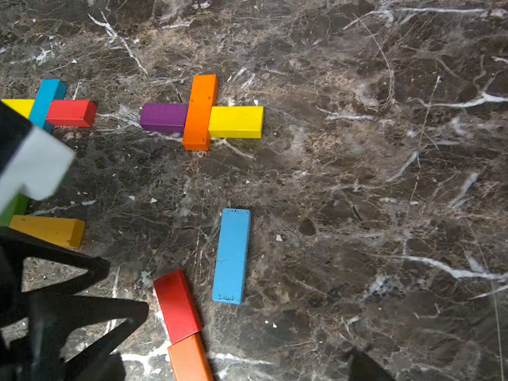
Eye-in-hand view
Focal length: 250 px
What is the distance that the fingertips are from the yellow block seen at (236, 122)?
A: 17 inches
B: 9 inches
B
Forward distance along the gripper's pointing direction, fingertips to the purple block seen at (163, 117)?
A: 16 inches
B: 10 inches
B
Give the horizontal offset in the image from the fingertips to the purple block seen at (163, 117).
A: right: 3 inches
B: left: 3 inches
B
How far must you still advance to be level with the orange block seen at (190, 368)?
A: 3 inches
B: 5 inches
A
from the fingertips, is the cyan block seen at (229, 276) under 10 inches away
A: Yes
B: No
A
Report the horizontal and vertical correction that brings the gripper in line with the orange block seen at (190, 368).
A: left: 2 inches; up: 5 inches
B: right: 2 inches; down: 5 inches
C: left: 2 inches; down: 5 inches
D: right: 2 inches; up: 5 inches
C
